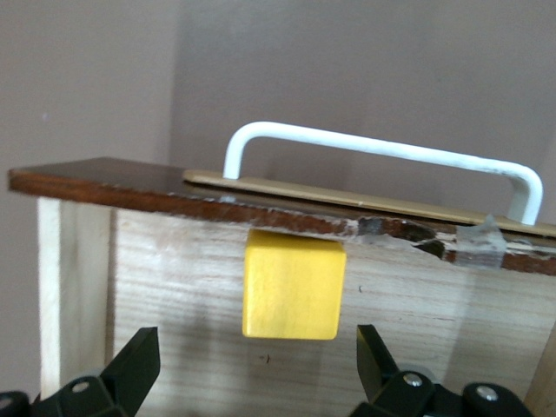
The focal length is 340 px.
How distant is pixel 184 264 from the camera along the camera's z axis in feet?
0.667

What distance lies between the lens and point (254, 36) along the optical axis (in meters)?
0.279

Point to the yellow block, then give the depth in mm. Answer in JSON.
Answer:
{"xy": [294, 284], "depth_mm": 152}

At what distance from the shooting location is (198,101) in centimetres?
29.2

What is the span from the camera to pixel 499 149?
1.020ft

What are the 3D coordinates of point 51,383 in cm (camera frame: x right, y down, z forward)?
(-11.5, 8.7, 16.7)

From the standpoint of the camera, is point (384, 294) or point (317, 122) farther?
point (317, 122)

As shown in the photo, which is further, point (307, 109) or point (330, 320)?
point (307, 109)

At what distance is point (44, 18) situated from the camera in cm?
27.1

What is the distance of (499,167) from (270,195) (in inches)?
4.46

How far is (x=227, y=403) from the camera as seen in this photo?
0.232 meters

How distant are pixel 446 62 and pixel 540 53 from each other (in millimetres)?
81

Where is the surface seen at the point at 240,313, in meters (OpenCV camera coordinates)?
(-0.025, 0.065, 0.212)

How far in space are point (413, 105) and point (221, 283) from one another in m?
0.227

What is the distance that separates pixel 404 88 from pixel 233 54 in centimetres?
15.1

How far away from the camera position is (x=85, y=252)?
0.572 ft

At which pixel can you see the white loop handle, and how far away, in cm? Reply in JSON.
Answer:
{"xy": [383, 148], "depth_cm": 16.4}

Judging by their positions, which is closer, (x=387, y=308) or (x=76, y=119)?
(x=387, y=308)

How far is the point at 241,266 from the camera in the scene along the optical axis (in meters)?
0.204
